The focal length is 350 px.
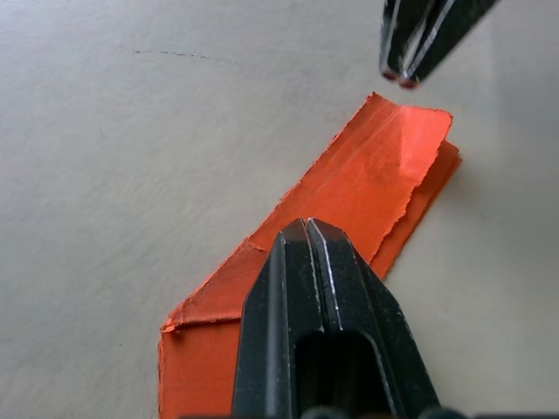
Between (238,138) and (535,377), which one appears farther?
(238,138)

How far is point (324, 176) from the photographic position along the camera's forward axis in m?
0.118

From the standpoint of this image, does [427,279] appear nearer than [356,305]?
No

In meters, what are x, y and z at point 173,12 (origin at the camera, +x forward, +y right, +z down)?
(0.154, -0.048, -0.088)

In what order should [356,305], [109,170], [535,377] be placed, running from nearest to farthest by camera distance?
[356,305] < [535,377] < [109,170]

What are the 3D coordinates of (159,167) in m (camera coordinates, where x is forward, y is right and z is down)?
(0.115, -0.040, -0.014)

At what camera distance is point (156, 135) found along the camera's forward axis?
0.398 ft

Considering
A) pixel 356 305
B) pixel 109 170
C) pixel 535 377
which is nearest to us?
pixel 356 305

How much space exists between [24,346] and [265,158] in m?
0.085

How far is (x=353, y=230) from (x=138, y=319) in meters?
0.068

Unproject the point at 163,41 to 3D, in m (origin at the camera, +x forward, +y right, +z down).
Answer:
(0.146, -0.050, -0.071)

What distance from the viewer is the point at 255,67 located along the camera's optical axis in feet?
0.450

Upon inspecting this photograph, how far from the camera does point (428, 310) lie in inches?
3.72

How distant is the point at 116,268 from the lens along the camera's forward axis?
9.7 centimetres

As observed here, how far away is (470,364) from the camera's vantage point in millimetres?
86

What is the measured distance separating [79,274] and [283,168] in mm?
69

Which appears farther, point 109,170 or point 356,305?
point 109,170

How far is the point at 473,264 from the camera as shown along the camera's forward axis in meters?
0.100

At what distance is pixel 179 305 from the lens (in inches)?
3.61

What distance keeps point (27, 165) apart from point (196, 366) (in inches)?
3.46

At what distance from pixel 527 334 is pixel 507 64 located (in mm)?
109

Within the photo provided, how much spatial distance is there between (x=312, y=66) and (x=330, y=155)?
0.137ft

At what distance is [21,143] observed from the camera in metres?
0.118
